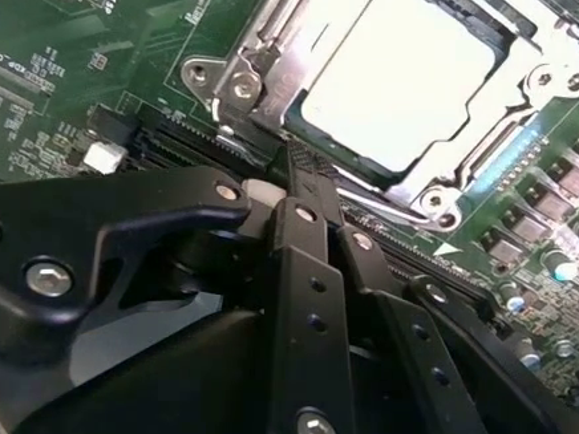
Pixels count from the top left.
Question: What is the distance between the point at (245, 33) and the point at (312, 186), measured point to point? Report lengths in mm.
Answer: They're about 44 millimetres apart.

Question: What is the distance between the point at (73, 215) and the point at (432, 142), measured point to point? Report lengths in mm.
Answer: They're about 108 millimetres apart.

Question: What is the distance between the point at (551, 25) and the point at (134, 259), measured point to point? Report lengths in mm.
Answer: They're about 126 millimetres apart.

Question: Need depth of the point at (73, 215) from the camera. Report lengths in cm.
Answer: Roughly 8.1 centimetres.

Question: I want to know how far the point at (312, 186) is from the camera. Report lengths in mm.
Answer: 137 millimetres.

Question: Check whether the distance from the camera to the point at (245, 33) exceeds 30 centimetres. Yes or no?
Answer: no

